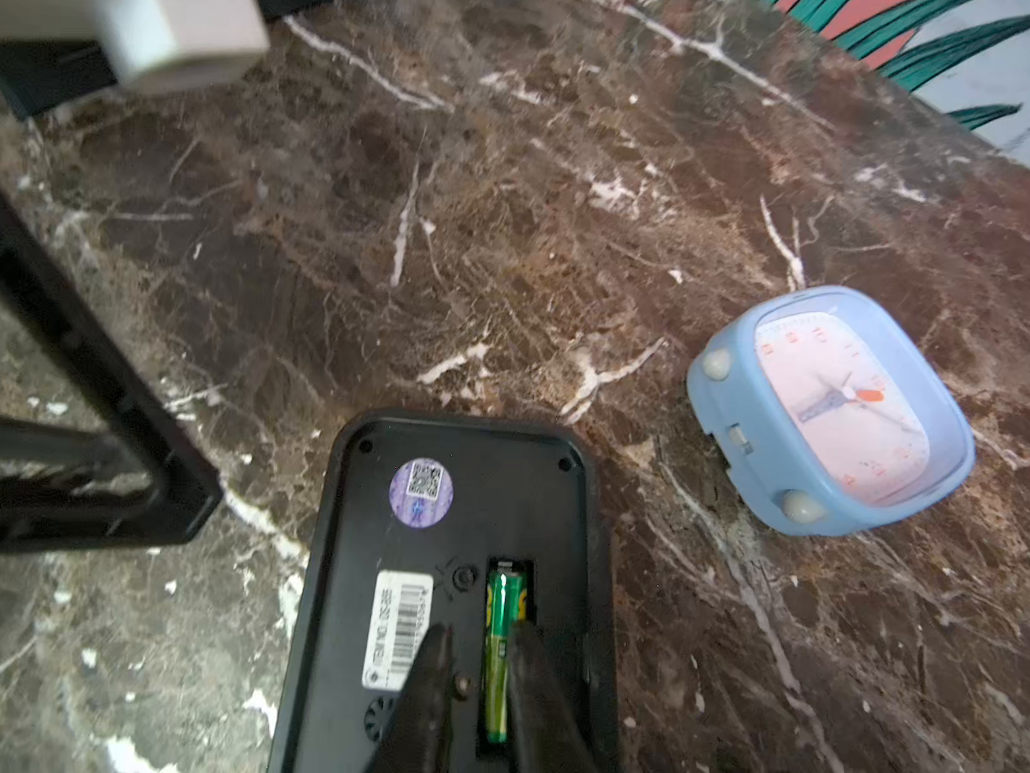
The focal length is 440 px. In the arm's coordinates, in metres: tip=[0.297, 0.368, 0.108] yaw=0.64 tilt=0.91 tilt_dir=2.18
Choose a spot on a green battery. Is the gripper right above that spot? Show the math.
Green battery: pixel (501, 593)
Spot straight below the gripper: (470, 633)
Gap right in the picture ≈ 0.011 m
Gap up in the picture ≈ 0.011 m
Picture right, in the arm's axes = (cos(yaw), sin(yaw)) = (cos(0.64), sin(0.64)) = (0.802, 0.597)
Picture up, in the arm's axes = (-sin(yaw), cos(yaw)) = (-0.597, 0.802)
Move = gap right · picture right + gap up · picture up = 0.011 · (0.802, 0.597) + 0.011 · (-0.597, 0.802) = (0.002, 0.015) m
Goal = tip + move = (0.297, 0.368) + (0.002, 0.015) = (0.299, 0.383) m
Length of the move = √(0.002² + 0.015²) = 0.015 m
Lined up (within 0.02 m)? 0.015 < 0.02, so yes
